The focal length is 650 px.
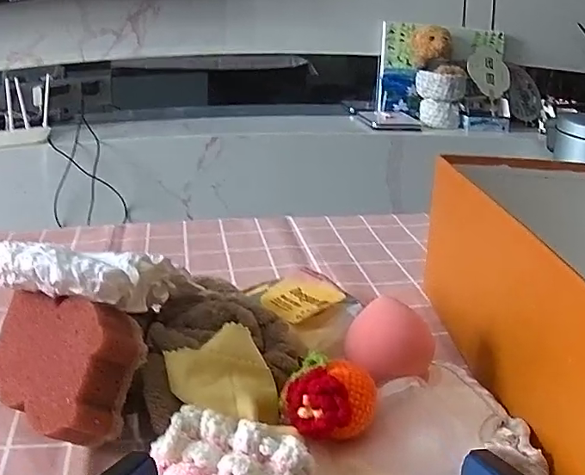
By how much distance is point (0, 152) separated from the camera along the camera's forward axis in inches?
59.08

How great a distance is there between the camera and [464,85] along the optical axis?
5.599 feet

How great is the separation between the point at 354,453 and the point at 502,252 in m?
0.145

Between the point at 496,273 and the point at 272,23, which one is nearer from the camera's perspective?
the point at 496,273

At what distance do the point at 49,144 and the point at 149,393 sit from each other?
1.352 meters

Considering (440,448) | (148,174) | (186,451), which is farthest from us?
(148,174)

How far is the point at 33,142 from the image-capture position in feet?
5.009

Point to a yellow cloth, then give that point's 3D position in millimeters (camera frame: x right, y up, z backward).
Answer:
(219, 372), at (-38, -70, -328)

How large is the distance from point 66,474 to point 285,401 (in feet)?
0.399

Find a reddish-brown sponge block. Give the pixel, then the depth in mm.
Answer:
(64, 367), 303 mm

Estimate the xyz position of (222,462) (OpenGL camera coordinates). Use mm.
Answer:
(-31, -97, -266)

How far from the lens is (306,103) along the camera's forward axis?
184.6 centimetres

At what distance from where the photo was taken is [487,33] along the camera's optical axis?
1.804 m

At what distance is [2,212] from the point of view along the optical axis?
1553 mm

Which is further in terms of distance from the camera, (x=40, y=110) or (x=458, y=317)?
(x=40, y=110)

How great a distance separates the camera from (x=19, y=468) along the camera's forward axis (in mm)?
305

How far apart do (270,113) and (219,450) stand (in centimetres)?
158.7

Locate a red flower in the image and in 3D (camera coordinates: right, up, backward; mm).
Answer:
[330, 399], at (18, -77, -299)

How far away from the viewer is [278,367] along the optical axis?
349mm

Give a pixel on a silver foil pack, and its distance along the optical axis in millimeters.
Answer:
(64, 273), 309 millimeters

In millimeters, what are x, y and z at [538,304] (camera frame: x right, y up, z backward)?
(125, -32, -310)

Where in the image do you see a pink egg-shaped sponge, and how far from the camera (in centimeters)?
[387, 341], 34.8 centimeters
